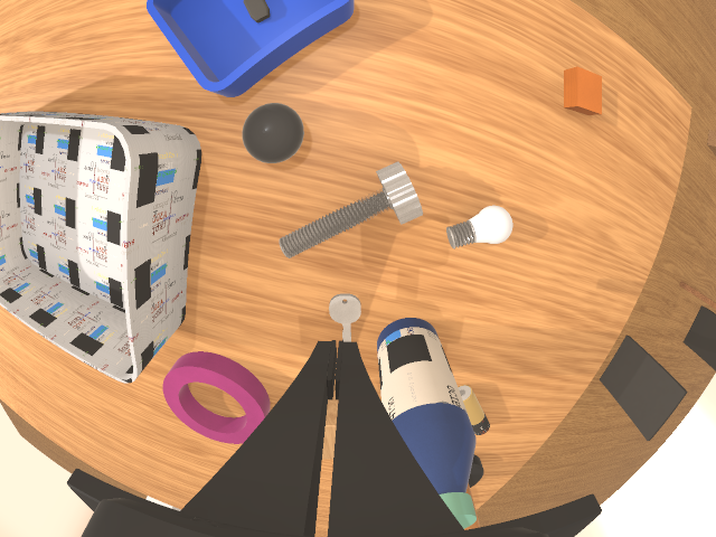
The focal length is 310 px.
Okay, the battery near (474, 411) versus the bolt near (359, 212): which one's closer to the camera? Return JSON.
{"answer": "bolt"}
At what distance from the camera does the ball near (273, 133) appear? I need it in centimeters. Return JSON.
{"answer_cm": 16.2}
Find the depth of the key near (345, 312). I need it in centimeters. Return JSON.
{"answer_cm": 24.5}
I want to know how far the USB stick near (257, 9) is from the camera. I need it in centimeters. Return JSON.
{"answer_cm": 15.2}
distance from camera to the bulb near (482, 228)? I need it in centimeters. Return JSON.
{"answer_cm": 19.9}
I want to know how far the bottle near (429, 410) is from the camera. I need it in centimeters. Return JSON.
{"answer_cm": 15.6}
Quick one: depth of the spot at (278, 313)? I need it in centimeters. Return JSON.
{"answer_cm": 25.0}
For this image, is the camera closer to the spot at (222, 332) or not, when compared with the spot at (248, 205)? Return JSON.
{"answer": false}
